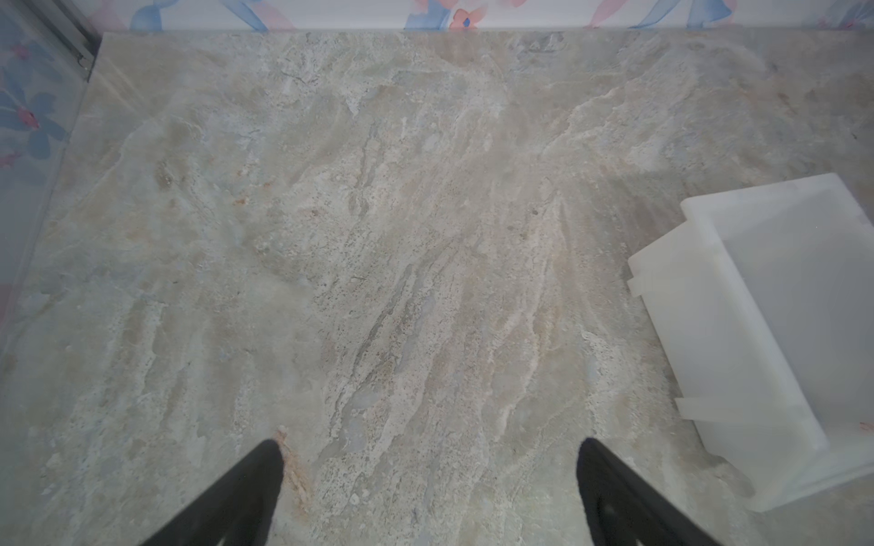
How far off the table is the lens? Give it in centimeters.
about 23.4 cm
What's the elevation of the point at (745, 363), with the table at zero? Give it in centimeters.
about 6.0 cm
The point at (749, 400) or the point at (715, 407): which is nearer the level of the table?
the point at (715, 407)
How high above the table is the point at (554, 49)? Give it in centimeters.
about 0.0 cm
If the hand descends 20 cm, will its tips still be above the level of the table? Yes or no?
no
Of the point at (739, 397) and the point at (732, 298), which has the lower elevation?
the point at (739, 397)
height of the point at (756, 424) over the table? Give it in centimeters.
about 4.9 cm
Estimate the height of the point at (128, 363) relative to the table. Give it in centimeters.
about 0.0 cm
